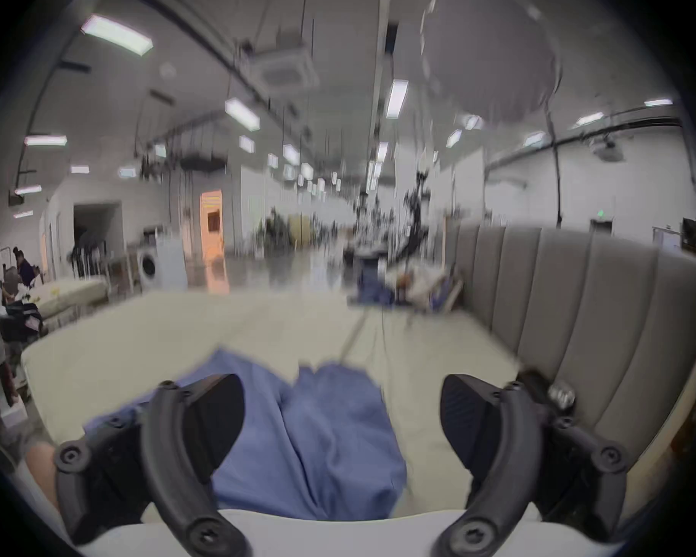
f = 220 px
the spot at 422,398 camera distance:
38.9 centimeters.
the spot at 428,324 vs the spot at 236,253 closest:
The spot at 428,324.
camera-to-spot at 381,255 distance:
454.1 centimeters.
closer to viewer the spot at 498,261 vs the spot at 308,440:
The spot at 308,440.
